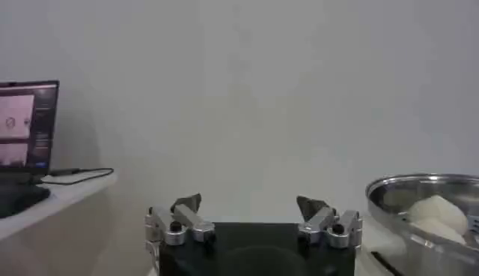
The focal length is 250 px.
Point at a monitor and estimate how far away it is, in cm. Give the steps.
Pixel: (27, 97)
Endpoints: (29, 82), (29, 172)
Span in pixels = 172 − 82 = 90 px
Real span ≈ 24.9 cm
Depth = focal length × real span / span in pixels = 250 × 24.9 / 90 = 69.2 cm
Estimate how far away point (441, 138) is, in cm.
60.8
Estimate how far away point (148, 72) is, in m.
0.718
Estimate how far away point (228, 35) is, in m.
0.661
